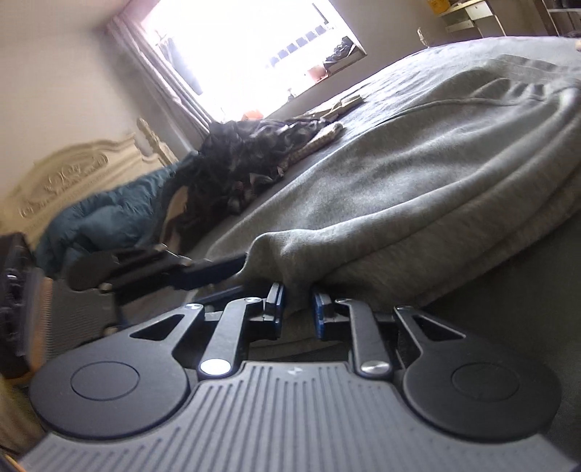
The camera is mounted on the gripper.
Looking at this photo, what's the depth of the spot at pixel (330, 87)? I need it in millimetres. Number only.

2112

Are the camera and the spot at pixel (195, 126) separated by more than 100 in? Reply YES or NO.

NO

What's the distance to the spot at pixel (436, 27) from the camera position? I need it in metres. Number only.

1.509

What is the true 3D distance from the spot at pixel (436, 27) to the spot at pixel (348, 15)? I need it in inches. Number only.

28.8

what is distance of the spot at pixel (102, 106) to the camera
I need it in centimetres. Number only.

160.8

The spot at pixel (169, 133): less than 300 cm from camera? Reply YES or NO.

YES

